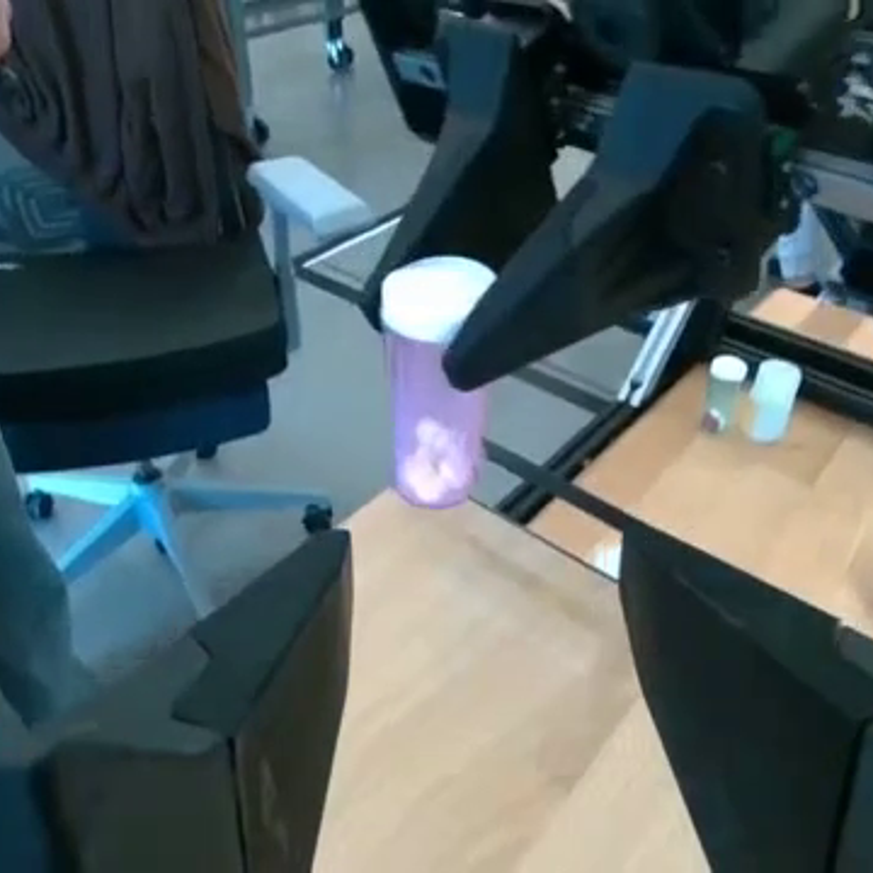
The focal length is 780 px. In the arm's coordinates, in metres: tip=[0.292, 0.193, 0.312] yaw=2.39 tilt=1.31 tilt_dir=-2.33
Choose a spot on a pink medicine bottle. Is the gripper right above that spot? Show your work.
Pink medicine bottle: pixel (435, 401)
Spot straight below the gripper: below the image
Error right in the image ≈ -0.008 m
Error up in the image ≈ 0.076 m
Image right, in the arm's axes = (cos(yaw), sin(yaw)) = (cos(2.39), sin(2.39)) = (-0.731, 0.683)
Image up, in the arm's axes = (-sin(yaw), cos(yaw)) = (-0.683, -0.731)
Move = error right × image right + error up × image up = -0.008 × (-0.731, 0.683) + 0.076 × (-0.683, -0.731) = (-0.046, -0.061) m
New position = tip + move = (0.292, 0.193) + (-0.046, -0.061) = (0.246, 0.132) m
Length of the move = √((-0.046)² + (-0.061)²) = 0.076 m
Lined up (within 0.02 m)? 0.076 ≥ 0.02, so no
